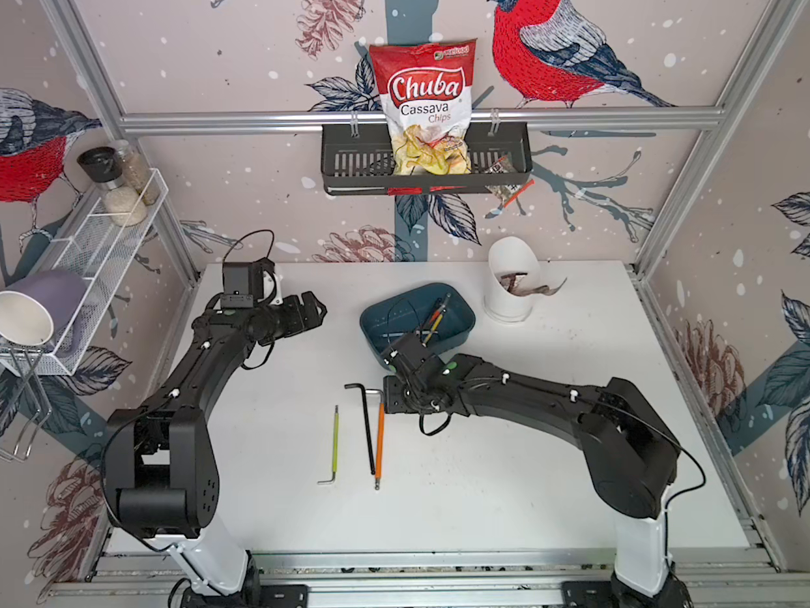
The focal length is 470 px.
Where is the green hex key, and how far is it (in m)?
(337, 419), 0.964 m
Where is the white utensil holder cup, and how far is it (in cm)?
(513, 263), 107.6 cm
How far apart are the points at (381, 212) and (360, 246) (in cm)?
11.7
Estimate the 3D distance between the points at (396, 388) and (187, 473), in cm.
41.5
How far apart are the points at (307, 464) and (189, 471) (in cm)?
47.7
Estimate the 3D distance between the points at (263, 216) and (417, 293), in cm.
42.5
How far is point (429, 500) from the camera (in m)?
0.881
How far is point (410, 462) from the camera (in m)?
0.909
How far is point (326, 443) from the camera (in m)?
0.931
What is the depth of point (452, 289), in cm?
111.3
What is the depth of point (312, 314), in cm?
83.3
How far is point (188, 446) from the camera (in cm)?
46.7
